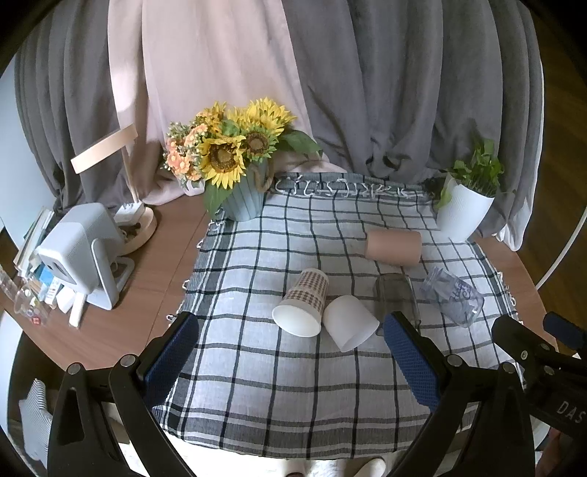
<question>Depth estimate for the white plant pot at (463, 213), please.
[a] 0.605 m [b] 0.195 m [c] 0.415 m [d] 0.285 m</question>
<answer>c</answer>
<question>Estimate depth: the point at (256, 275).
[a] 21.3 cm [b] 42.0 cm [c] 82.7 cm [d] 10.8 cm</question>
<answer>b</answer>
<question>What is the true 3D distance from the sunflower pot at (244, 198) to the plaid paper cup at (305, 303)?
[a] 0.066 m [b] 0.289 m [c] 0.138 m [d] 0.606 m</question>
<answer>b</answer>
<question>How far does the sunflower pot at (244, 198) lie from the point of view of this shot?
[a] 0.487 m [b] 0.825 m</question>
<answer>a</answer>
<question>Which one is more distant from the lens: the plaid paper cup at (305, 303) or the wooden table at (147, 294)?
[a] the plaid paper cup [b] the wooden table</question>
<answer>b</answer>
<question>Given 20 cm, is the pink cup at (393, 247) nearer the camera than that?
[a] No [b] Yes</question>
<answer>a</answer>
